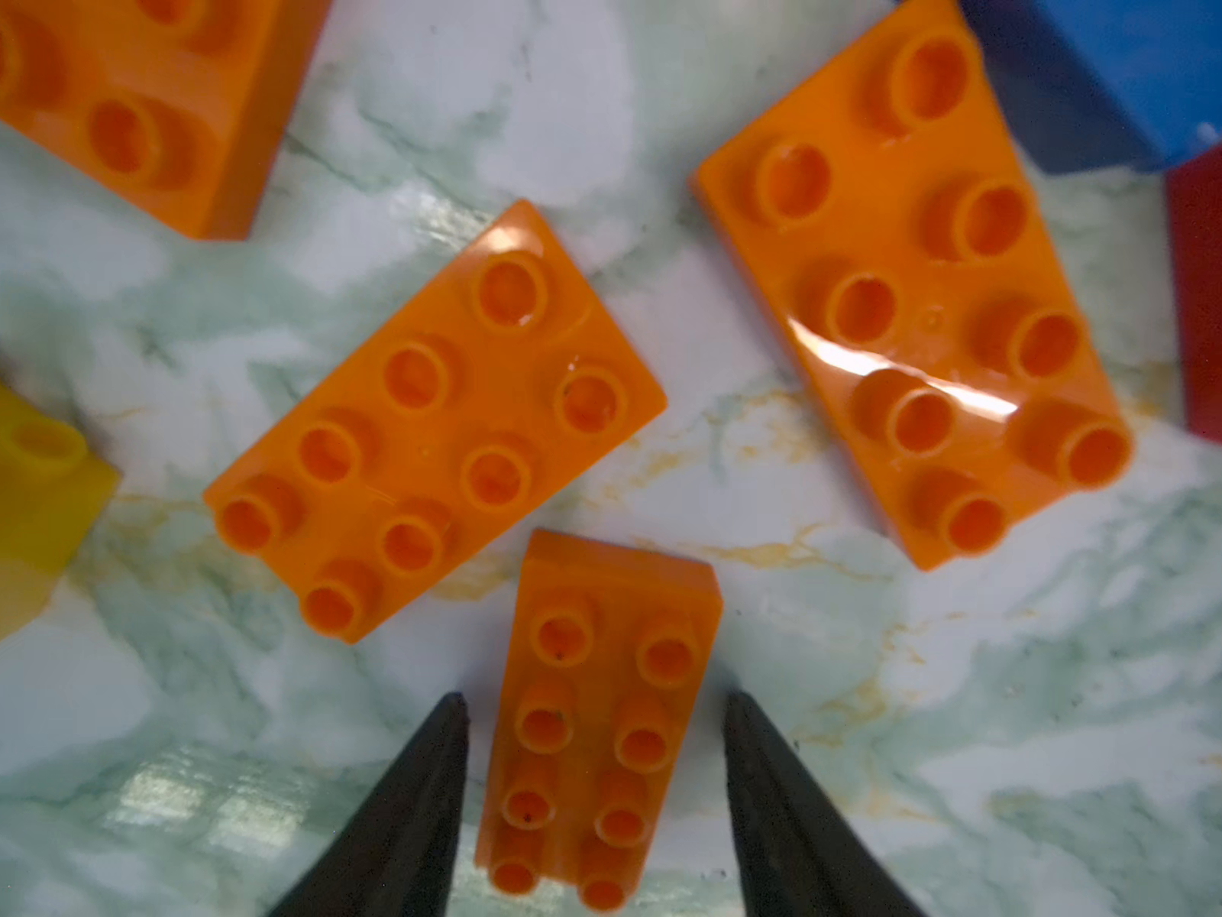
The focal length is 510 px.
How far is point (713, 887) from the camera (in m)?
0.111
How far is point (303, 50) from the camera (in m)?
0.064
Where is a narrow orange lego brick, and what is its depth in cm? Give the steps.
Location: (597, 715)
Endpoints: (499, 706), (682, 742)
Size in the image = sqrt((682 - 499)^2 + (742 - 706)^2) = 187 px
Real size ≈ 3.0 cm
Distance from the camera = focal length * real size / size in the image = 510 * 3.0 / 187 = 8.2 cm
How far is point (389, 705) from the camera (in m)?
0.100
